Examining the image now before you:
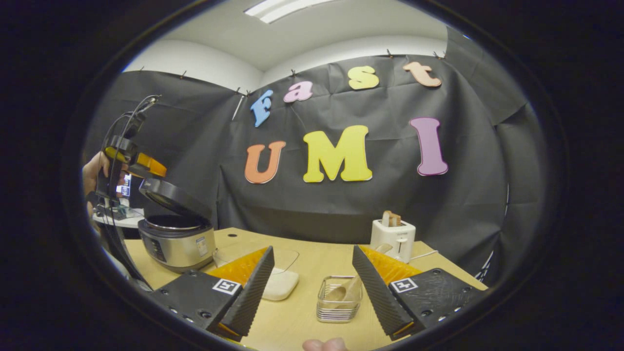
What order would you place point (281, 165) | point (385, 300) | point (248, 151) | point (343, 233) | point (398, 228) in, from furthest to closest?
1. point (248, 151)
2. point (281, 165)
3. point (343, 233)
4. point (398, 228)
5. point (385, 300)

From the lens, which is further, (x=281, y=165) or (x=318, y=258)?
(x=281, y=165)

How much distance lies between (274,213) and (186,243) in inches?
24.68

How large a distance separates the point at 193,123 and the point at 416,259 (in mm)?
1702

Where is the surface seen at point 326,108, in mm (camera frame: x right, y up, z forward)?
(97, 547, 837)

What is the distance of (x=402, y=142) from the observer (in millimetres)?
618

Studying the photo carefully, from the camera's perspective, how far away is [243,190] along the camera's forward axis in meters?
1.06

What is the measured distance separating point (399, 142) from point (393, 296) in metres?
0.74

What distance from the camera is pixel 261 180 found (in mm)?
1009

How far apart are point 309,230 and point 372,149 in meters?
0.55

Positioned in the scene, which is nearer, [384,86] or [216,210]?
[384,86]

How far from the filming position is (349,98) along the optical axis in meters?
0.77

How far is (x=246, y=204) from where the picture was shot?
102.8cm

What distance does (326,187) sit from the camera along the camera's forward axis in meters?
0.79

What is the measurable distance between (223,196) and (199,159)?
0.40 meters

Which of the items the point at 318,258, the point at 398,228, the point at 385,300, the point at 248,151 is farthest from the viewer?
the point at 248,151

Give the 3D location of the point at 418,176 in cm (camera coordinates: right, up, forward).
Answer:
(47.3, 6.8, 58.4)

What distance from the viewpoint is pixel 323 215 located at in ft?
2.54

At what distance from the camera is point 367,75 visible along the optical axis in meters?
0.71

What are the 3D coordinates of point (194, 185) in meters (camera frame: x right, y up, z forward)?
(-0.893, 0.047, 1.005)

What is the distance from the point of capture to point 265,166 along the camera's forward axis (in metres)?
1.01

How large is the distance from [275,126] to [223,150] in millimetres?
581
